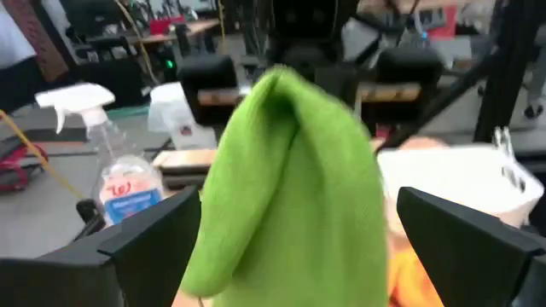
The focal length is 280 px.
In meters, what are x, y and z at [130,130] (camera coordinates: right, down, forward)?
(-1.860, -0.344, 3.548)

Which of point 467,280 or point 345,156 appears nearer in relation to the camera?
point 467,280

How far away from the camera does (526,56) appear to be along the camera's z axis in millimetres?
405

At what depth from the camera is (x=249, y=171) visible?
0.396 feet

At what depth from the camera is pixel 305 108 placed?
0.113m

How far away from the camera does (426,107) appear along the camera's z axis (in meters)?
0.210

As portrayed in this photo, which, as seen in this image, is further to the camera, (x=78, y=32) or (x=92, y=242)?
(x=78, y=32)

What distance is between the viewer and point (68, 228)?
2.080 metres

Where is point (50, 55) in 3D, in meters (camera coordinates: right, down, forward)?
(-3.089, -1.389, 3.765)

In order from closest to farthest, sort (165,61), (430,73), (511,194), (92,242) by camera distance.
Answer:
(92,242) → (430,73) → (511,194) → (165,61)

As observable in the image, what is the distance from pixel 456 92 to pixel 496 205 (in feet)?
0.602

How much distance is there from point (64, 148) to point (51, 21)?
1.769 metres

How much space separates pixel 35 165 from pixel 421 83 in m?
3.893

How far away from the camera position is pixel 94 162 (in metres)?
2.979

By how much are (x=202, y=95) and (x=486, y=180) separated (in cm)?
49.3

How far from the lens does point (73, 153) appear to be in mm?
3262

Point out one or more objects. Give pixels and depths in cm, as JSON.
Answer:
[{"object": "towel", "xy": [290, 188], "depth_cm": 13.2}]

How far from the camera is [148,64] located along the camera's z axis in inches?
172.38
